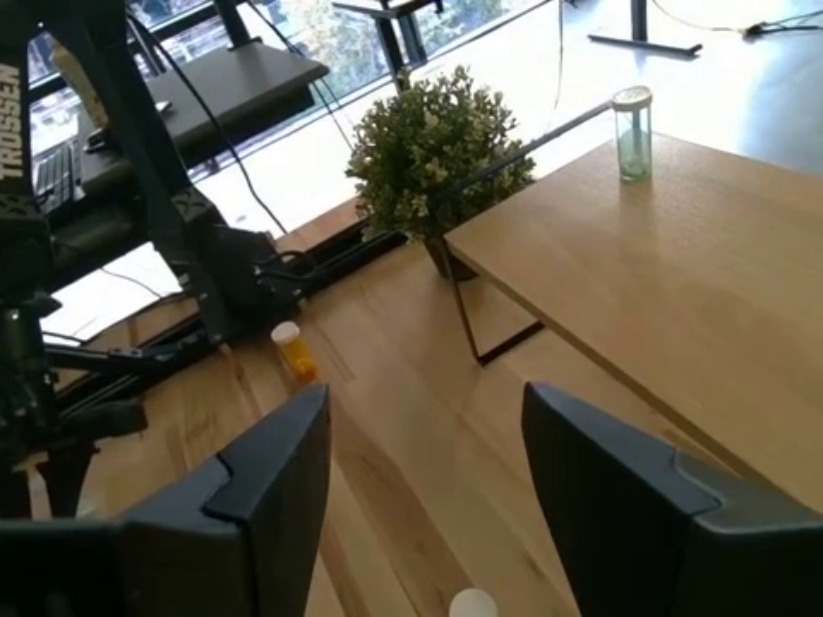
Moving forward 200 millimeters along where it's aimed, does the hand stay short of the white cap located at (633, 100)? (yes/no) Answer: Yes.
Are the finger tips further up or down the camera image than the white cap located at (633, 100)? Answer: Down.
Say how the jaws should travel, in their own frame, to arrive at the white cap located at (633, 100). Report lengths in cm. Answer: 16.1 centimeters right, then 5.7 centimeters up, then 30.9 centimeters forward.
